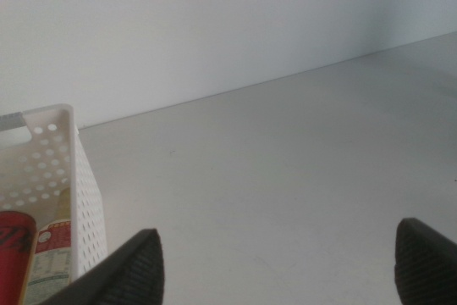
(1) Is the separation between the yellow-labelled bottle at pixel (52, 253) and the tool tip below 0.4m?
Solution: yes
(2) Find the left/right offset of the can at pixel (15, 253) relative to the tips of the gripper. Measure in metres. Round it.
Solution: 0.26m left
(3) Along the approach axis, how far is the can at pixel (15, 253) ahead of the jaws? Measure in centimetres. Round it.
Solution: 23cm
